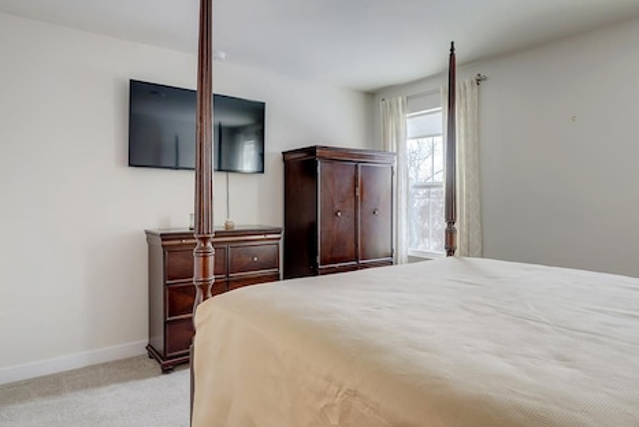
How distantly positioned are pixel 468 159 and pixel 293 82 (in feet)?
6.57

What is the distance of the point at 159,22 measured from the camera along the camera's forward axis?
9.76 feet

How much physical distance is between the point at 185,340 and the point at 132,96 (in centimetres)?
197

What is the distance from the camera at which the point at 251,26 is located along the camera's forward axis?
3.02 metres

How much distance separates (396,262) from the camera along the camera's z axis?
15.0 feet

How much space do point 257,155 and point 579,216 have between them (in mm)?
2885

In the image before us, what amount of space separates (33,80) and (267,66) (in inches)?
74.1

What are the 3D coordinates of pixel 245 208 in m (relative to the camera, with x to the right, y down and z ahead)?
(-0.72, -0.05, 4.00)

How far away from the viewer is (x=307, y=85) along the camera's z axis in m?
4.40

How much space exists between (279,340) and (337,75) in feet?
11.9

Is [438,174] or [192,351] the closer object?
[192,351]

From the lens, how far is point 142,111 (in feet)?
10.9

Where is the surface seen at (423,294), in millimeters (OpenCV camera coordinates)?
(394, 305, 1479)

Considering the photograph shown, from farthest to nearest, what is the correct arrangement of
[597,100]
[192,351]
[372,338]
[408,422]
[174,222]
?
[174,222], [597,100], [192,351], [372,338], [408,422]

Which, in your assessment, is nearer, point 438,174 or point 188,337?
point 188,337

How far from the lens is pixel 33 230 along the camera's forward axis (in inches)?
118

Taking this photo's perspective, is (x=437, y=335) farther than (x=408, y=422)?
Yes

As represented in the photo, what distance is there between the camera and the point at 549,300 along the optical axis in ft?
4.44

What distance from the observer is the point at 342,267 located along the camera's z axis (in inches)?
156

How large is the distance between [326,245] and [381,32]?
193 cm

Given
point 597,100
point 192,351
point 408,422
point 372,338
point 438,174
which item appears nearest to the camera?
point 408,422

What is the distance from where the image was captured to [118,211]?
10.9 ft

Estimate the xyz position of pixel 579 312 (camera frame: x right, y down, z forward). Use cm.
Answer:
(81, 31, 120)
